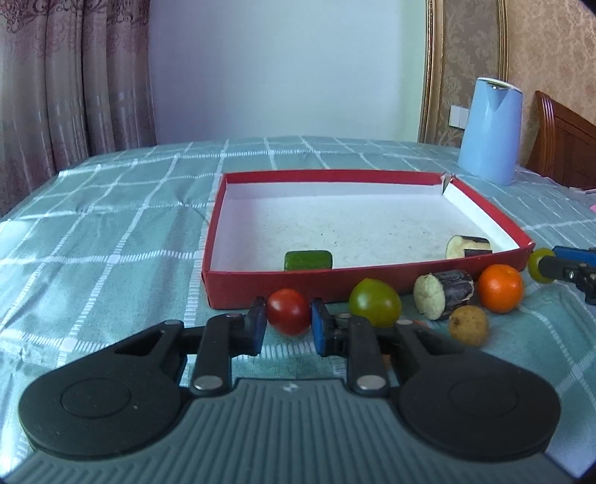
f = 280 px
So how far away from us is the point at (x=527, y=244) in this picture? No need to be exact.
21cm
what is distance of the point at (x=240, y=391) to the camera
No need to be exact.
6cm
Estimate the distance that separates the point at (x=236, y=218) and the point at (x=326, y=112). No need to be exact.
98cm
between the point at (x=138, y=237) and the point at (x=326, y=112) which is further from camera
The point at (x=326, y=112)
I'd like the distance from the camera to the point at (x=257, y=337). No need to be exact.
10cm
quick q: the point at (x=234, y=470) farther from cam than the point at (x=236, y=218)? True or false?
False
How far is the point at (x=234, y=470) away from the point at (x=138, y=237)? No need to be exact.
27cm
